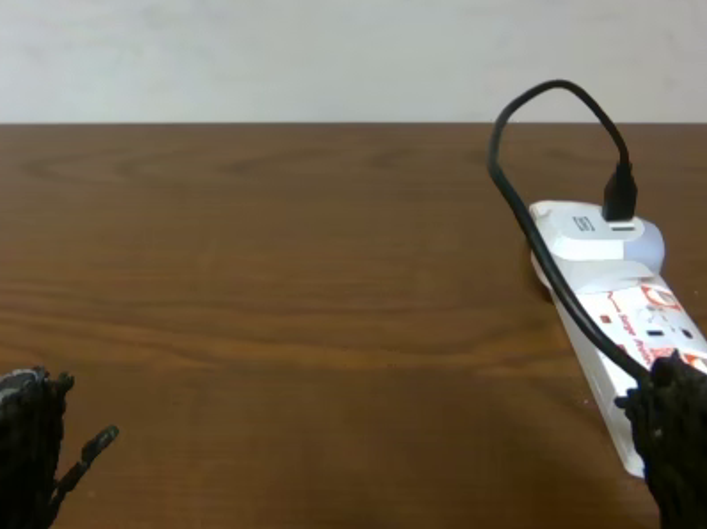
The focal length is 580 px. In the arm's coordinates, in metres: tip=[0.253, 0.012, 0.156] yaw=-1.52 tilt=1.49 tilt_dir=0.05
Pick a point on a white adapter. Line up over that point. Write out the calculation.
White adapter: pixel (610, 254)
Going straight down, the gripper lands: below the image
Gap right in the image: about 0.150 m
Gap up in the image: about 0.211 m
Image right, in the arm's axes = (cos(yaw), sin(yaw)) = (cos(-1.52), sin(-1.52)) = (0.051, -0.999)
Image up, in the arm's axes = (-sin(yaw), cos(yaw)) = (0.999, 0.051)
Move = gap right * image right + gap up * image up = 0.150 * (0.051, -0.999) + 0.211 * (0.999, 0.051) = (0.218, -0.139) m
Goal = tip + move = (0.253, 0.012) + (0.218, -0.139) = (0.471, -0.127) m
Length of the move = sqrt(0.218^2 + (-0.139)^2) = 0.259 m
Lined up before moving (within 0.02 m)? 0.259 >= 0.02, so no
